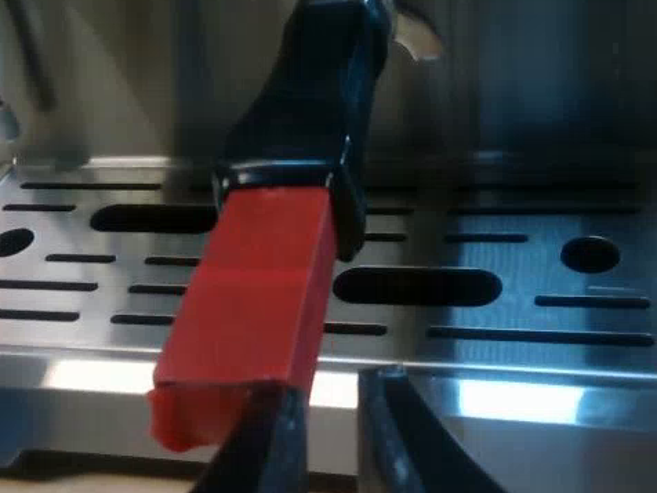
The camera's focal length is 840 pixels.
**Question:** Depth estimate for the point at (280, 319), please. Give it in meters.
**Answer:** Looking through the camera, the point at (280, 319) is about 0.130 meters away.

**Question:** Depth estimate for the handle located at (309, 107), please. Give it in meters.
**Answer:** Looking through the camera, the handle located at (309, 107) is about 0.174 meters away.

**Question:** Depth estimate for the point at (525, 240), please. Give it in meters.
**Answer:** Looking through the camera, the point at (525, 240) is about 0.292 meters away.

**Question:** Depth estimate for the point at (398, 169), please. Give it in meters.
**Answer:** Looking through the camera, the point at (398, 169) is about 0.336 meters away.

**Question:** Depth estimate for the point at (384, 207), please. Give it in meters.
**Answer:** Looking through the camera, the point at (384, 207) is about 0.319 meters away.

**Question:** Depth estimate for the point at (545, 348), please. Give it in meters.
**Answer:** Looking through the camera, the point at (545, 348) is about 0.252 meters away.

